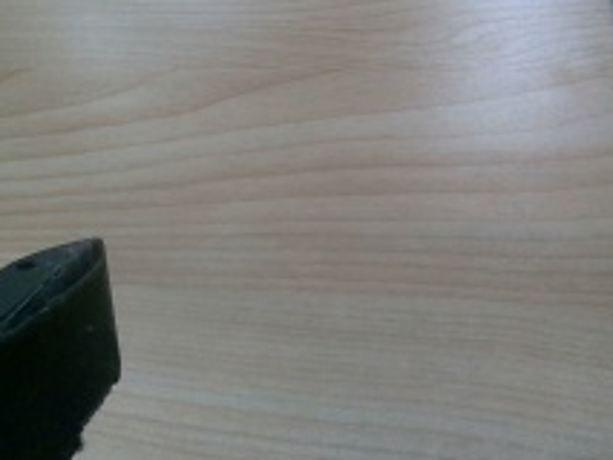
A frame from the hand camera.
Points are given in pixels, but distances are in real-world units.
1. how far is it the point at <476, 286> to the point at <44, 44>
About 18.3 centimetres.
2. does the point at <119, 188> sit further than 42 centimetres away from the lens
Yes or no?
No.
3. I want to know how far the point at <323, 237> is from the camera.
About 15.5 centimetres.
